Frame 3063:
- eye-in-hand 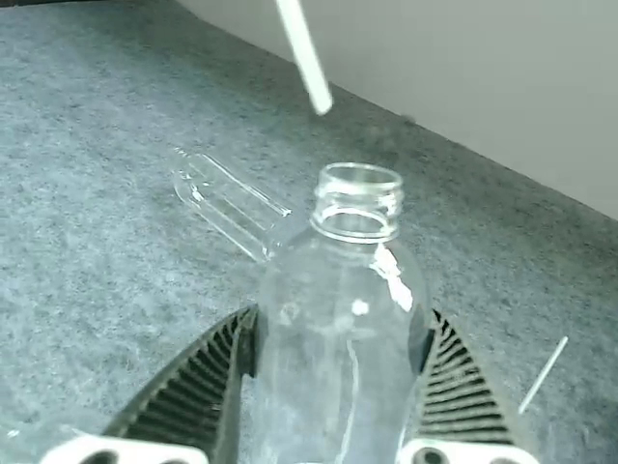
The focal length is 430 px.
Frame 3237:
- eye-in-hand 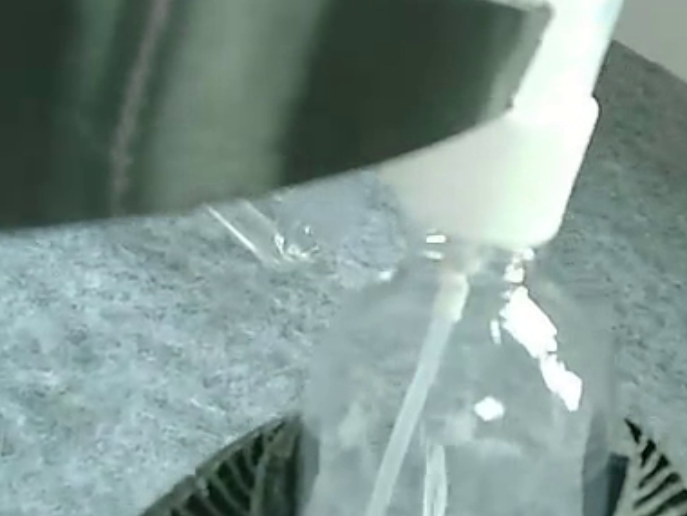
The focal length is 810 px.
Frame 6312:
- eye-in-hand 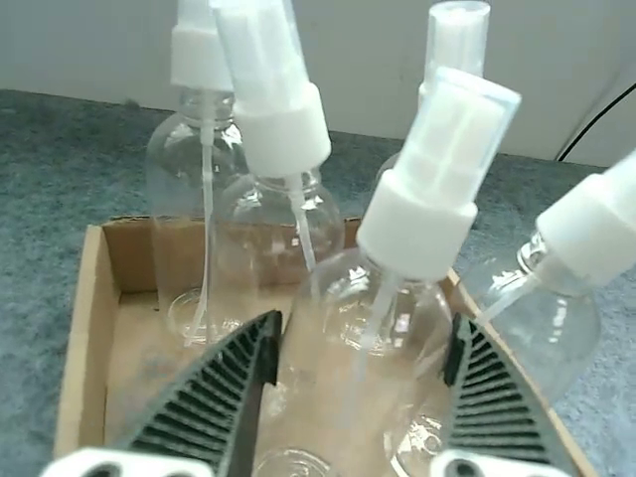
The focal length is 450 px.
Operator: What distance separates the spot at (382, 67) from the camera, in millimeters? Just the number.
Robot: 374
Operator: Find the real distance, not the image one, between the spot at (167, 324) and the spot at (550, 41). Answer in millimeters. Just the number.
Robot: 377
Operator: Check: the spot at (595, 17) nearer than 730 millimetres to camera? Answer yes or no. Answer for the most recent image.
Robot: yes
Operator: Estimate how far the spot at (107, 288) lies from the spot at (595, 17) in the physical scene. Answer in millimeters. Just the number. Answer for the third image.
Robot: 418
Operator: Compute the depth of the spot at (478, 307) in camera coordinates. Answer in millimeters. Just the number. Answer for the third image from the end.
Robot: 281
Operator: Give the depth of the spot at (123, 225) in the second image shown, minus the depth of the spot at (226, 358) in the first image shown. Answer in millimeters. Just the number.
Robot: 173
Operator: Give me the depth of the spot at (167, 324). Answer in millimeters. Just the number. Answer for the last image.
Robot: 199
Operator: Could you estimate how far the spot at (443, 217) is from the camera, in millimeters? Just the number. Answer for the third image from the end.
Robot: 353
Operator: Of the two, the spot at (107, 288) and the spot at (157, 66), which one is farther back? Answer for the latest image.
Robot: spot at (157, 66)
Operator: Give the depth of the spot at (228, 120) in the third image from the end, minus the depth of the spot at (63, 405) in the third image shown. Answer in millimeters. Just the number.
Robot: 288
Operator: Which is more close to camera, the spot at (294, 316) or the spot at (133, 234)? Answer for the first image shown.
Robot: spot at (294, 316)
